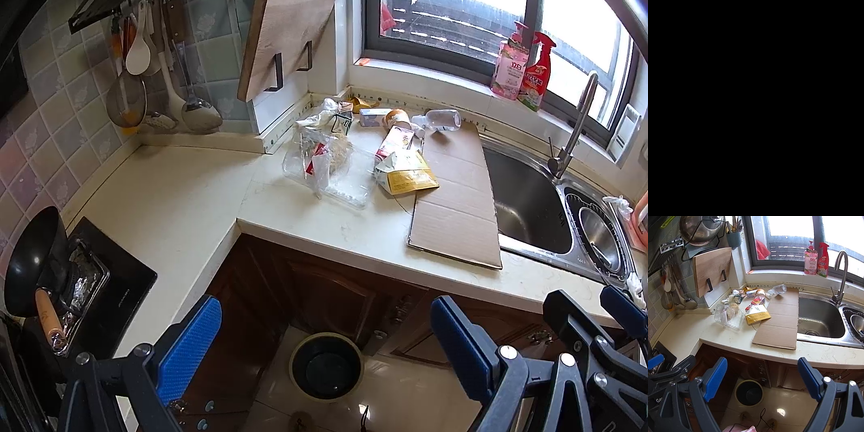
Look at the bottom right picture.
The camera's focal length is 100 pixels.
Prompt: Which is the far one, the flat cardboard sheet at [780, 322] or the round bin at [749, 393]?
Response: the round bin

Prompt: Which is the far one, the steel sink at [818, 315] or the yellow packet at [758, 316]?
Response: the steel sink

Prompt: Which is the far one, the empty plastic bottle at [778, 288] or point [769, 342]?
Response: the empty plastic bottle at [778, 288]

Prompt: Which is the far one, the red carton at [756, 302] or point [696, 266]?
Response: the red carton at [756, 302]

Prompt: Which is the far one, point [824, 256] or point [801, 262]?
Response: point [801, 262]

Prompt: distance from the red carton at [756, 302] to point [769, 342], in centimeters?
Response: 24.9 cm

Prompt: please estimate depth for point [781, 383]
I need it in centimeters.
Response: 67.2 cm

